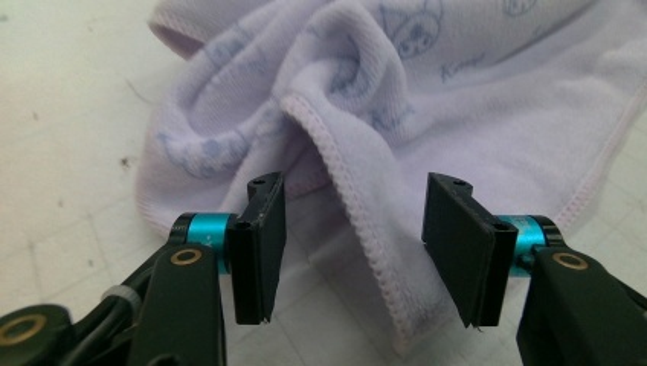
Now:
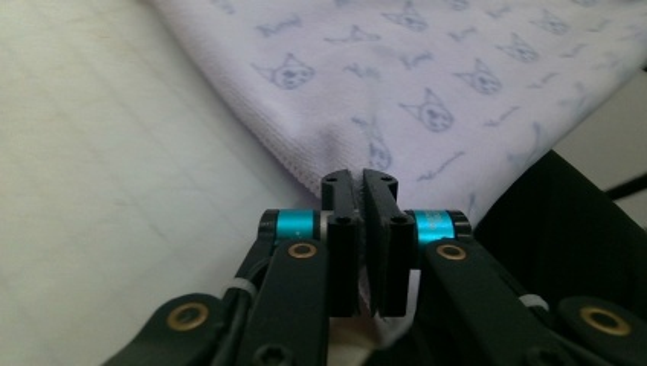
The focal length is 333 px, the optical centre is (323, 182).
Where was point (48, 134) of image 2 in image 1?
out of view
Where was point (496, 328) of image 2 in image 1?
on the gripper
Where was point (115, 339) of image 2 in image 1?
out of view
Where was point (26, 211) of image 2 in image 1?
out of view
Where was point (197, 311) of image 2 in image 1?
on the gripper
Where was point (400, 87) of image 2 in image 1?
out of view
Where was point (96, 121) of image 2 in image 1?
out of view
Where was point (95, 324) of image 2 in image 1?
out of view
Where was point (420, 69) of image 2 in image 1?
out of view
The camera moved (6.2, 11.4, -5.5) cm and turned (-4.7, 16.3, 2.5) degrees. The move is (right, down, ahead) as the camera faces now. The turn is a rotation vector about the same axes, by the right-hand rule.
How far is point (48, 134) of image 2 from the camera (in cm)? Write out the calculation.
Match in image 1: out of view, so can't triangulate
Depth by eye ~ 11.9 cm
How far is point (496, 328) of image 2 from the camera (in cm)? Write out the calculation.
Match in image 1: it moves with the camera, so can't triangulate
Depth by eye ~ 5.1 cm
